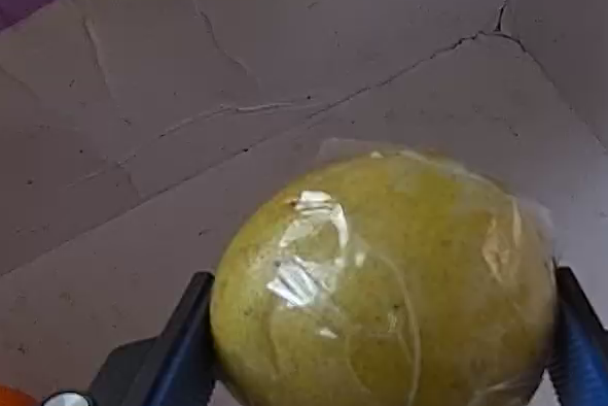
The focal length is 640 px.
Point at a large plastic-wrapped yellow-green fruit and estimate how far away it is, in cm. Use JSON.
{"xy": [385, 297], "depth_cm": 8.8}
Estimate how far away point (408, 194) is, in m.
0.098
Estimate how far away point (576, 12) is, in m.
0.215
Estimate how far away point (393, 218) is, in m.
0.094
